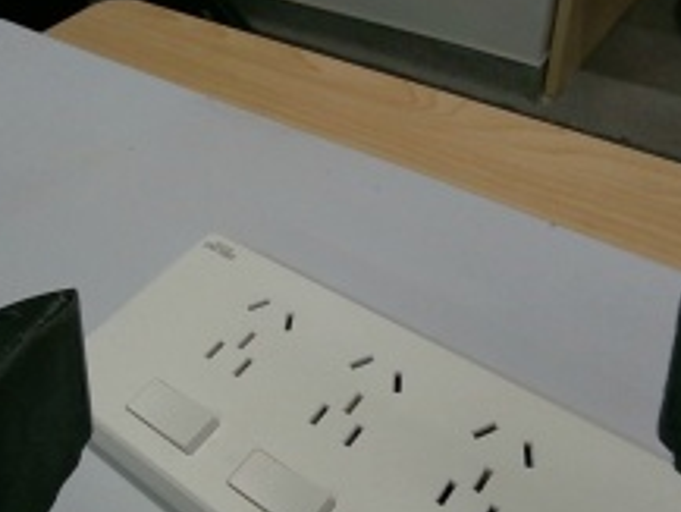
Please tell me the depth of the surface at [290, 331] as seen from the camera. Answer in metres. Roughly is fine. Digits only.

0.23

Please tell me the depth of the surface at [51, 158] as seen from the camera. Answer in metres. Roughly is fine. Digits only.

0.35

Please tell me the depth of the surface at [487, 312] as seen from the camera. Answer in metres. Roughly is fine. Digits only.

0.26

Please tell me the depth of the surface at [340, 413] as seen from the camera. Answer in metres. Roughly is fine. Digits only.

0.21

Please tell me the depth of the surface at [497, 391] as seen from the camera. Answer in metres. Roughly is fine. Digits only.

0.21

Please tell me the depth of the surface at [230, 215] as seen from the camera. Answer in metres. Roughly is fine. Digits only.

0.31

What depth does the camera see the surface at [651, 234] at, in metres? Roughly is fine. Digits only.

0.32

